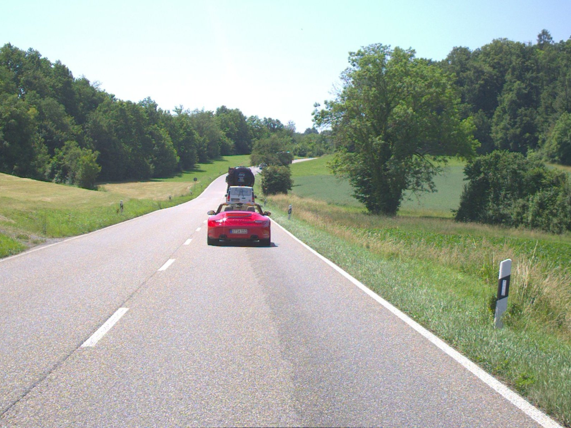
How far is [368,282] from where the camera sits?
21366mm

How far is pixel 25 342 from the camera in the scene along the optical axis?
12.4 metres

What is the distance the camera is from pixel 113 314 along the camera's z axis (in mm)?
15381

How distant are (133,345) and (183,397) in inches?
124

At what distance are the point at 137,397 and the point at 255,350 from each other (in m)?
2.89

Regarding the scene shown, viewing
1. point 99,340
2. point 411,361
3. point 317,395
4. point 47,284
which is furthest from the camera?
point 47,284

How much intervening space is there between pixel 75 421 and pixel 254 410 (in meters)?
1.27

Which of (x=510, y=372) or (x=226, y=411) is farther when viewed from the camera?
(x=510, y=372)

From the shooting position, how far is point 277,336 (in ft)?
43.2

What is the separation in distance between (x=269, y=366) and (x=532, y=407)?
2708mm

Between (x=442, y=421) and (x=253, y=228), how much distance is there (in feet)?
84.6

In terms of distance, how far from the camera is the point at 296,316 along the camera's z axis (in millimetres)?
15253

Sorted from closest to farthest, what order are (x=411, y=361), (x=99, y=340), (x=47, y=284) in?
(x=411, y=361) → (x=99, y=340) → (x=47, y=284)

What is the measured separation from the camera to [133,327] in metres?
13.9

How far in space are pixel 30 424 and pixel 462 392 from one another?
3424mm

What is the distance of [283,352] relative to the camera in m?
11.8

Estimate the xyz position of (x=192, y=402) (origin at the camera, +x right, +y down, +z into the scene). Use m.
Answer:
(-0.70, 1.40, 9.10)

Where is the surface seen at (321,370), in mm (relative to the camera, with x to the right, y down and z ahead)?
(311, 1364, 10766)

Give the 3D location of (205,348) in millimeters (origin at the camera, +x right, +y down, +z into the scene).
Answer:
(-797, 1322, 12079)

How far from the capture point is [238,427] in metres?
8.03

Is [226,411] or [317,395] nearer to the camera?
[226,411]

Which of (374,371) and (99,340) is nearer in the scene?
(374,371)

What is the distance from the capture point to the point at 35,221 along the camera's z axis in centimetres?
3950
